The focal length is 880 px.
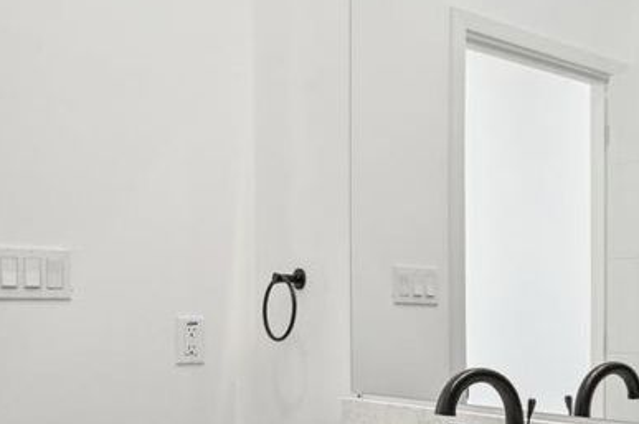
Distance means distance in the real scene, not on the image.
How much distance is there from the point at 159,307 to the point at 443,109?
0.84 m

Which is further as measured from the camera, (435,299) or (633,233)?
(435,299)

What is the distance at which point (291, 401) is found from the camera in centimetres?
212

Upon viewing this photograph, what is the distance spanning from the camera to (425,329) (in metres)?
1.75

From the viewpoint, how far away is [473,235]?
1.68 m

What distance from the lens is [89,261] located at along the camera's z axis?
6.82ft

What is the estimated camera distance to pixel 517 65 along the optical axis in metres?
1.58

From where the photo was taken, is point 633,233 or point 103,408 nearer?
point 633,233

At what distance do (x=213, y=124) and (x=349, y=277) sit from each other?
568mm

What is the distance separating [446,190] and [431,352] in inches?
12.7

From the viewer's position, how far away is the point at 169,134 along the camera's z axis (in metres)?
2.21

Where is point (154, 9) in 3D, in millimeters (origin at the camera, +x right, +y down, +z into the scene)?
(-369, -464, 2226)

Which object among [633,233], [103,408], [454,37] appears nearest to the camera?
[633,233]

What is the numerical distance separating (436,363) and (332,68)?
741 millimetres

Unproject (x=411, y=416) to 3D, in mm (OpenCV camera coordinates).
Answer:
(179, 403, 1701)

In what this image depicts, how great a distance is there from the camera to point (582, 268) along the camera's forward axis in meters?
1.39

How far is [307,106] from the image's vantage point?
7.02 ft

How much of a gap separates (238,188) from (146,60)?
360 mm

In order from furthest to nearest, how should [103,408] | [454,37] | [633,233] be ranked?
[103,408] > [454,37] > [633,233]

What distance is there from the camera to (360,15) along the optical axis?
6.50 feet

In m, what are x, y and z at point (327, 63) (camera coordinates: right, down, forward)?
(0.03, -0.33, 2.08)

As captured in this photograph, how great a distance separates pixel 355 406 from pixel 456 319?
1.10 ft

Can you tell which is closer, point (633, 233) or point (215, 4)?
point (633, 233)
